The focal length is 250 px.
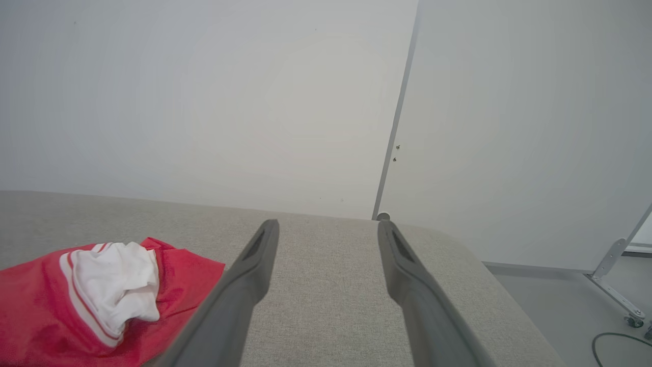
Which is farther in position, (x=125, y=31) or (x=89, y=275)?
(x=125, y=31)

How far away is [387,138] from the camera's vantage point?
66.2 cm

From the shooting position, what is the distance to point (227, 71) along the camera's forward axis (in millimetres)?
579

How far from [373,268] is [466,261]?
0.203 metres

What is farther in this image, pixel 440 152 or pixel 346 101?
pixel 440 152

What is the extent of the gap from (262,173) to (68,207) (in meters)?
0.400

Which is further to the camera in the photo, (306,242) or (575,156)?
(575,156)

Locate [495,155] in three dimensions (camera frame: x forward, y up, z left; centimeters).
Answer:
(73.9, 14.2, -50.5)

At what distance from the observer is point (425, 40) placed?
1.976ft

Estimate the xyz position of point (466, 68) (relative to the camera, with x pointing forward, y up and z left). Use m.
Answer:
(0.633, 0.346, -0.359)

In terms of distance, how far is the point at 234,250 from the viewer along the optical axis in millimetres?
378

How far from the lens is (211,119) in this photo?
62.5 cm

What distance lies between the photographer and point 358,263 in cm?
39.0

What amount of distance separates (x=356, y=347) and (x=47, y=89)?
899 mm

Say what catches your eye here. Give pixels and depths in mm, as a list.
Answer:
- garment [102, 290]: 203 mm

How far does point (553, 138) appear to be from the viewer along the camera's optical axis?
719mm

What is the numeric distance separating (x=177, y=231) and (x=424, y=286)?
0.432m

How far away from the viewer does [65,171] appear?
2.200 feet
